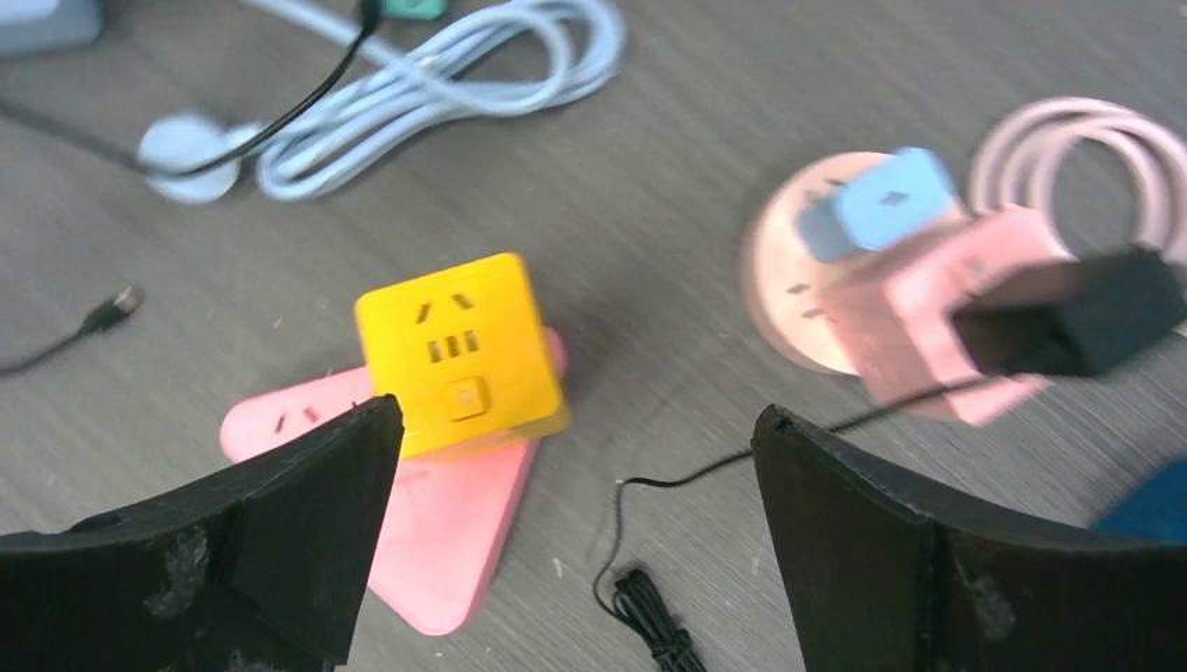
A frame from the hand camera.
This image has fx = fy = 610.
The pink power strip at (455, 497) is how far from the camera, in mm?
249 millimeters
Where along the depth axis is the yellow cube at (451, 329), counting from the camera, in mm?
204 millimeters
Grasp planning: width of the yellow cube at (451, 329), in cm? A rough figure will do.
6 centimeters
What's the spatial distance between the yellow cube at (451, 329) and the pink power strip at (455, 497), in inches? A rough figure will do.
3 inches
